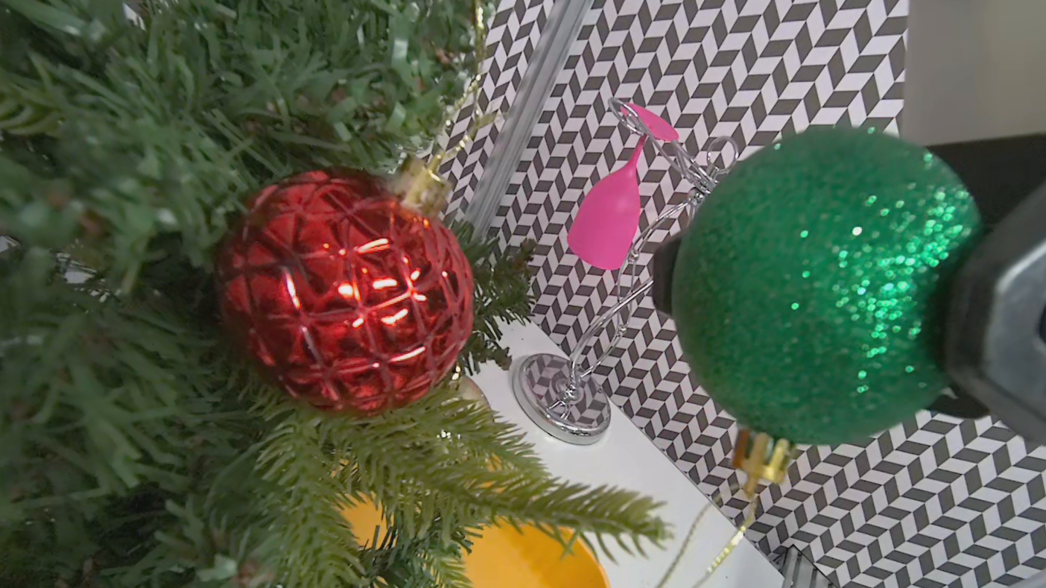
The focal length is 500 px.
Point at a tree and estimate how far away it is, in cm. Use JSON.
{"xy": [106, 583], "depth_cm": 13.0}
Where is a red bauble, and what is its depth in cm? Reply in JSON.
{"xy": [345, 279], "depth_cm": 10.1}
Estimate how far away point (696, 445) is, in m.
0.752
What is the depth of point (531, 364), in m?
0.682
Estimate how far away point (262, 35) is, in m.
0.120
